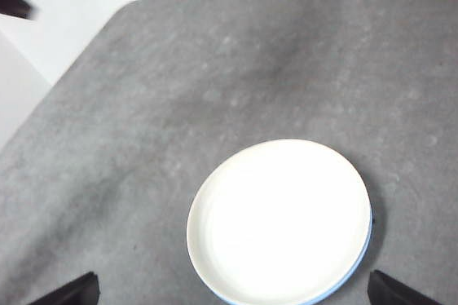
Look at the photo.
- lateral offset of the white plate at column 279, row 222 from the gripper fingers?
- Right: 2.1 inches.
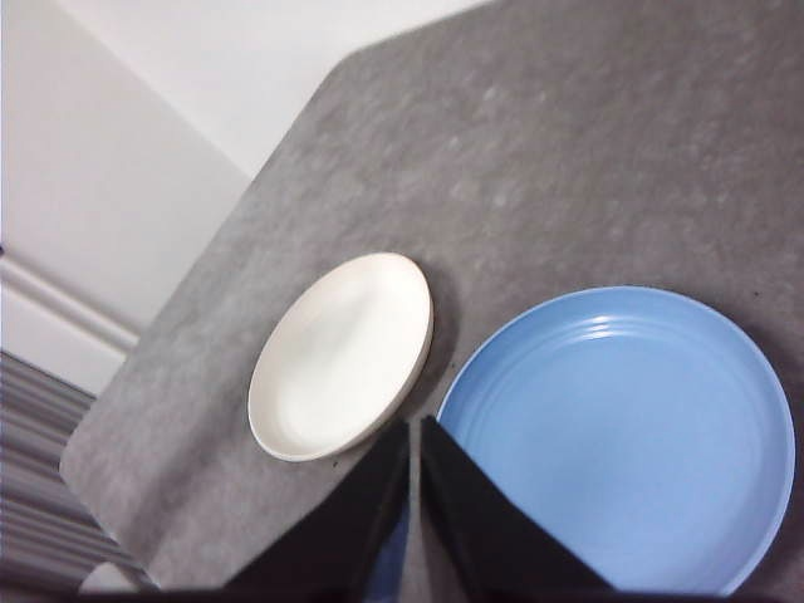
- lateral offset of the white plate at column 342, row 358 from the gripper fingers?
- Left: 2.5 inches.
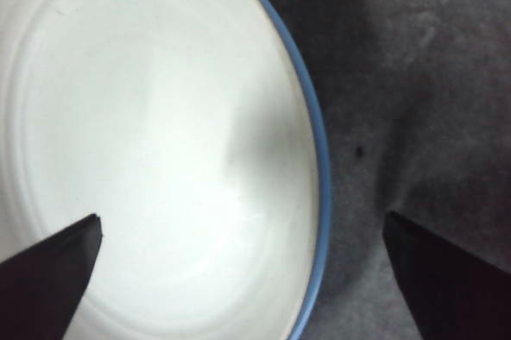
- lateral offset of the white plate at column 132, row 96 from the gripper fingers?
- Left: 2.1 inches.
